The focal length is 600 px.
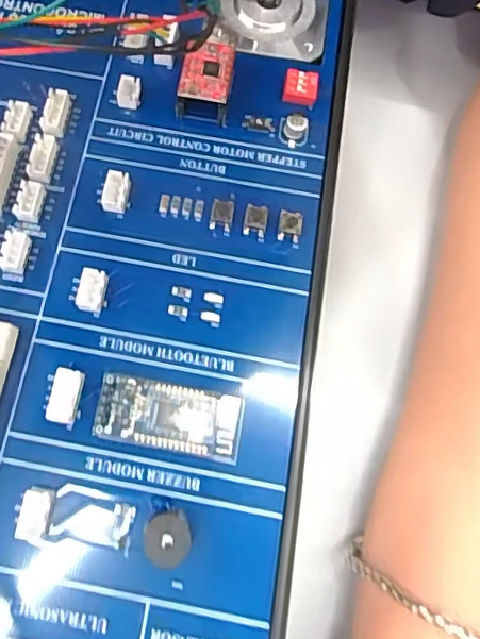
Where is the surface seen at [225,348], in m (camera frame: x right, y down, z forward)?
(-0.005, 0.007, 0.175)

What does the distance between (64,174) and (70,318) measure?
45mm

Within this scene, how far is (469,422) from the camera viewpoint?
0.547 ft

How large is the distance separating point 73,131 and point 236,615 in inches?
5.52

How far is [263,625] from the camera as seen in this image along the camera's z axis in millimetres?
163

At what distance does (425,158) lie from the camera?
0.23 meters

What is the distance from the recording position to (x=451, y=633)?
0.504 ft

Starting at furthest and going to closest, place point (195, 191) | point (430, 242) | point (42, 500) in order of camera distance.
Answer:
point (430, 242)
point (195, 191)
point (42, 500)

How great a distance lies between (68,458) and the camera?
166mm

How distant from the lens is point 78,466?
16.5cm

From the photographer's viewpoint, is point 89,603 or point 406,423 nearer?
point 89,603

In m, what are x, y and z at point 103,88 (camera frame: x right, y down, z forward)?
(-0.045, -0.076, 0.183)

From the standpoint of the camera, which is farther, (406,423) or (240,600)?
(406,423)

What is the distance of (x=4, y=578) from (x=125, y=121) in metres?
0.13

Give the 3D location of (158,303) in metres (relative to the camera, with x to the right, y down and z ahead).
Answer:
(-0.024, -0.006, 0.174)

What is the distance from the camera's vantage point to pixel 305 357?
0.17 meters

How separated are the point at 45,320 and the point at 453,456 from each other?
0.375 feet

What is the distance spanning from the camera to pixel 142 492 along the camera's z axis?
16.6cm

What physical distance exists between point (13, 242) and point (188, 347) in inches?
2.31

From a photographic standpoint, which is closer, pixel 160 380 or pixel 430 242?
pixel 160 380

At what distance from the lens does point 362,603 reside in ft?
0.60

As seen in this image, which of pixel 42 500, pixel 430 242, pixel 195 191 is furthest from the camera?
pixel 430 242

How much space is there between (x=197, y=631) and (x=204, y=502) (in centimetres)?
2.8
